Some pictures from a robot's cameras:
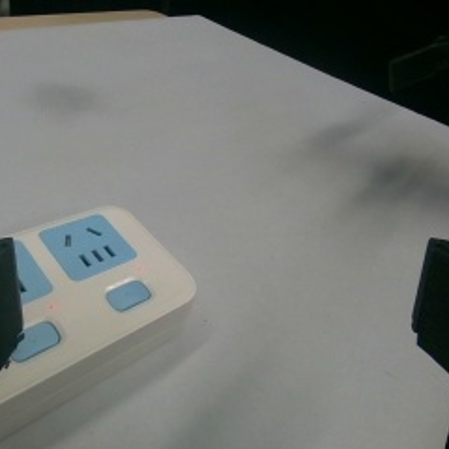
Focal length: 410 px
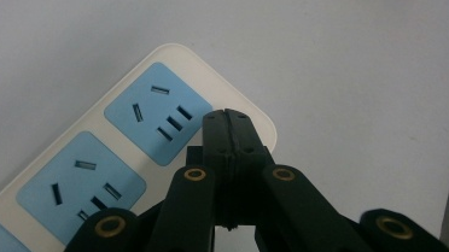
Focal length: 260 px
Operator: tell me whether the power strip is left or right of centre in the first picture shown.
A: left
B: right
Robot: A
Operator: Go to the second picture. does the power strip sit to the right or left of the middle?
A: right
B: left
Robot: B
